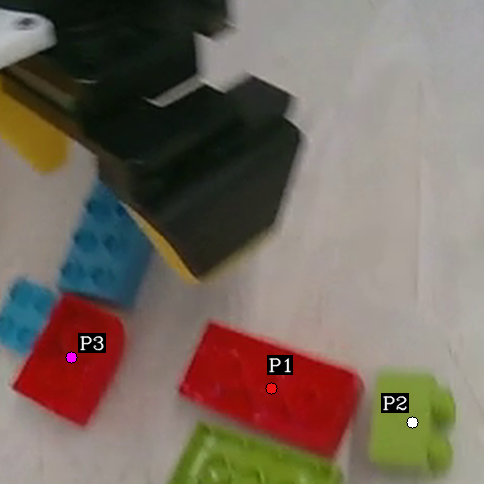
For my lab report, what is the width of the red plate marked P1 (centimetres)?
approx. 3.3 cm

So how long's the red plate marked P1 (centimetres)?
approx. 6.6 cm

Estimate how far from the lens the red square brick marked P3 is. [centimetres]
approx. 33.6 cm

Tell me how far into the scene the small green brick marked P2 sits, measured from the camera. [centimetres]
approx. 26.2 cm

